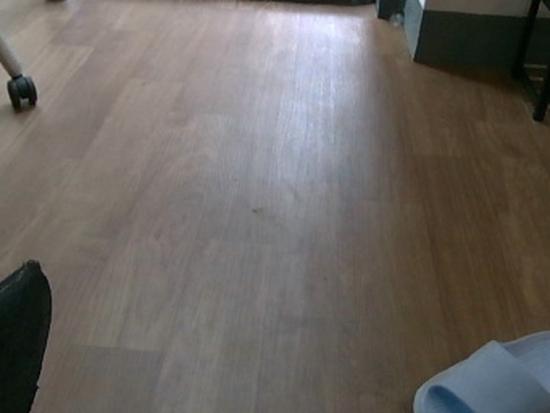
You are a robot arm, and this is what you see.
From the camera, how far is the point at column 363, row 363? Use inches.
about 27in

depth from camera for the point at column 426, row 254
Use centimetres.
about 81cm

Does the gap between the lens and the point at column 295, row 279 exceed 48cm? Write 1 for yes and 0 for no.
1

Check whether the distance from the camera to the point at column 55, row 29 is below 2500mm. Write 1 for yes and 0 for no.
1

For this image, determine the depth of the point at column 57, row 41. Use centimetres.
about 138cm

